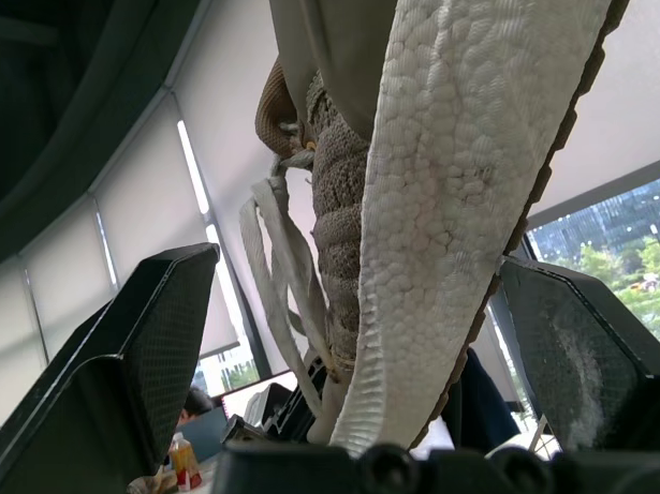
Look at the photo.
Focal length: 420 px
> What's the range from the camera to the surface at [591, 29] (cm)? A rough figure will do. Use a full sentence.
Relative to the camera, the surface at [591, 29] sits at a depth of 8 centimetres.
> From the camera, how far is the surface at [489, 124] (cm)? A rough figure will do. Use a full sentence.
The z-distance from the camera to the surface at [489, 124] is 8 centimetres.
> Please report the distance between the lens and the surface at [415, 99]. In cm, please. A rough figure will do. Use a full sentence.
In this image, the depth of the surface at [415, 99] is roughly 8 centimetres.
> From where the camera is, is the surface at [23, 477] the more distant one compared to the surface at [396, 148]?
no
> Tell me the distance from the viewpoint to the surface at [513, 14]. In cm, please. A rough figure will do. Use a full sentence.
The distance from the camera to the surface at [513, 14] is 7 centimetres.
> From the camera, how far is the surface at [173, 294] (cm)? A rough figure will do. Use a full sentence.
From the lens, the surface at [173, 294] is about 8 centimetres away.
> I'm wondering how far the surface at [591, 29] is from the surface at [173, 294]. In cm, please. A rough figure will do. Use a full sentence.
The direct distance between the surface at [173, 294] and the surface at [591, 29] works out to 9 centimetres.
